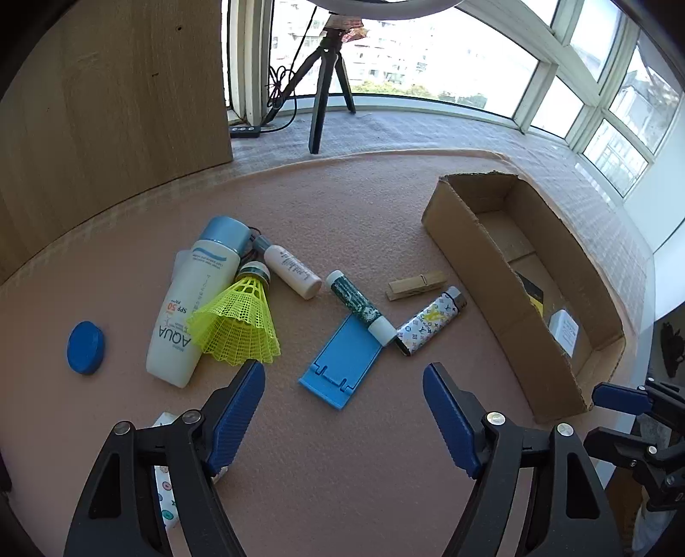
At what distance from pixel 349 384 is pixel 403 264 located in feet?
0.42

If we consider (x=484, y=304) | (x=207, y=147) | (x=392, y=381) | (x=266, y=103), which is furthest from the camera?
(x=266, y=103)

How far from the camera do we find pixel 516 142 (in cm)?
56.1

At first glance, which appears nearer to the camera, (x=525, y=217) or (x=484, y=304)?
(x=484, y=304)

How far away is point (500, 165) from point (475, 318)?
0.39m

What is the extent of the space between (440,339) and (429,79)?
25.86 inches

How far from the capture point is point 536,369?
6.97 inches

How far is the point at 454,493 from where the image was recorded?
5.88 inches

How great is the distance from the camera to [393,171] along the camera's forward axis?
33.2 cm

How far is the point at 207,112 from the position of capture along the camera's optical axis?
0.23 metres

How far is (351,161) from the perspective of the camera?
12.99 inches

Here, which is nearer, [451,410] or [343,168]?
[451,410]

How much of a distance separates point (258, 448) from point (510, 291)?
0.23 m

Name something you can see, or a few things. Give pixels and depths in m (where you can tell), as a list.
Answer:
- blue cap (86, 346)
- patterned lighter (427, 324): 0.209 m
- small white bottle (291, 271): 0.207 m
- yellow shuttlecock (238, 321)
- blue phone stand (341, 363): 0.188 m
- power strip (245, 130): 0.334 m

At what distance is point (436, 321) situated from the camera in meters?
0.21

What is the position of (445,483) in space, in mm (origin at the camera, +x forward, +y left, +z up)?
(154, -78, -149)

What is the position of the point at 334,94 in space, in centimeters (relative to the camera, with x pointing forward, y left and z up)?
(44.3, 2.2, 41.2)

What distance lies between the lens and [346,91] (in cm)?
37.4
